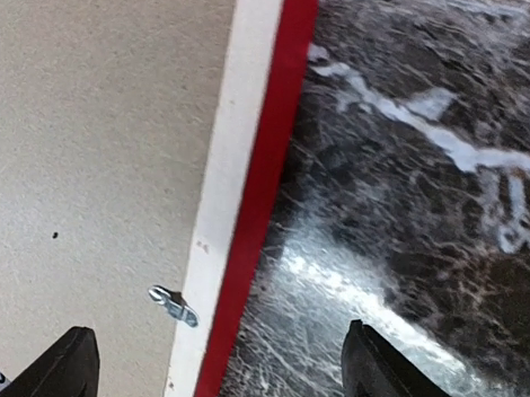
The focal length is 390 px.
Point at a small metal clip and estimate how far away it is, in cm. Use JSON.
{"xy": [173, 301], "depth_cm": 13.7}
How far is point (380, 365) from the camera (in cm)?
7.0
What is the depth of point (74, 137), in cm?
14.5
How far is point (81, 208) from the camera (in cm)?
15.0
